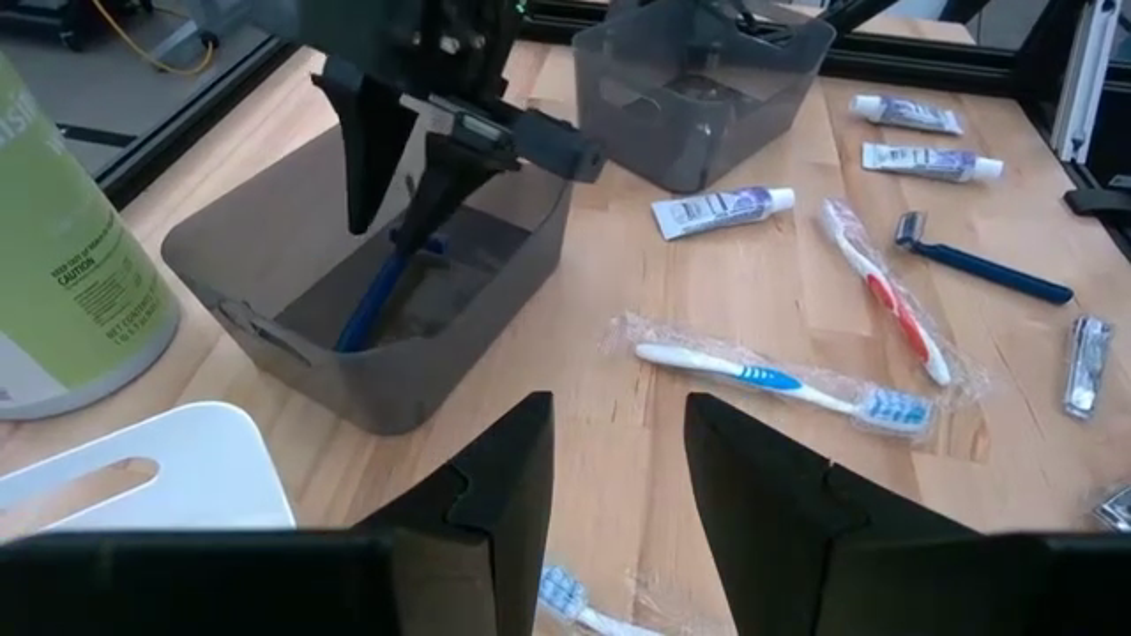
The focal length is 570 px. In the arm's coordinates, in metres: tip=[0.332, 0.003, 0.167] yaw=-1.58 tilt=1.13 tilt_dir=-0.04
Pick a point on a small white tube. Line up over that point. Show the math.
Small white tube: at (739, 205)
Where the gripper would land: below the picture
Gap right in the picture ≈ 0.117 m
Gap up in the picture ≈ 0.284 m
Picture right, in the arm's axes = (cos(yaw), sin(yaw)) = (cos(-1.58), sin(-1.58)) = (-0.009, -1.000)
Picture up, in the arm's axes = (-sin(yaw), cos(yaw)) = (1.000, -0.009)
Move = gap right × picture right + gap up × picture up = 0.117 × (-0.009, -1.000) + 0.284 × (1.000, -0.009) = (0.283, -0.120) m
New position = tip + move = (0.332, 0.003) + (0.283, -0.120) = (0.615, -0.117) m
Length of the move = √(0.283² + (-0.120)²) = 0.307 m
Lined up before the move (within 0.02 m)? 0.307 ≥ 0.02, so no
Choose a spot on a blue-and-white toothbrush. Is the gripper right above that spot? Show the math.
Blue-and-white toothbrush: at (893, 412)
Where the gripper would land: below the picture
Gap right in the picture ≈ 0.170 m
Gap up in the picture ≈ 0.118 m
Picture right, in the arm's axes = (cos(yaw), sin(yaw)) = (cos(-1.58), sin(-1.58)) = (-0.009, -1.000)
Picture up, in the arm's axes = (-sin(yaw), cos(yaw)) = (1.000, -0.009)
Move = gap right × picture right + gap up × picture up = 0.170 × (-0.009, -1.000) + 0.118 × (1.000, -0.009) = (0.116, -0.171) m
New position = tip + move = (0.332, 0.003) + (0.116, -0.171) = (0.448, -0.168) m
Length of the move = √(0.116² + (-0.171)²) = 0.207 m
Lined up (within 0.02 m)? 0.207 ≥ 0.02, so no
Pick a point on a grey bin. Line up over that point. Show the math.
Grey bin: at (677, 122)
Where the gripper would land: below the picture
Gap right in the picture ≈ 0.069 m
Gap up in the picture ≈ 0.317 m
Picture right, in the arm's axes = (cos(yaw), sin(yaw)) = (cos(-1.58), sin(-1.58)) = (-0.009, -1.000)
Picture up, in the arm's axes = (-sin(yaw), cos(yaw)) = (1.000, -0.009)
Move = gap right × picture right + gap up × picture up = 0.069 × (-0.009, -1.000) + 0.317 × (1.000, -0.009) = (0.316, -0.072) m
New position = tip + move = (0.332, 0.003) + (0.316, -0.072) = (0.648, -0.069) m
Length of the move = √(0.316² + (-0.072)²) = 0.324 m
Lined up before the move (within 0.02 m)? 0.324 ≥ 0.02, so no
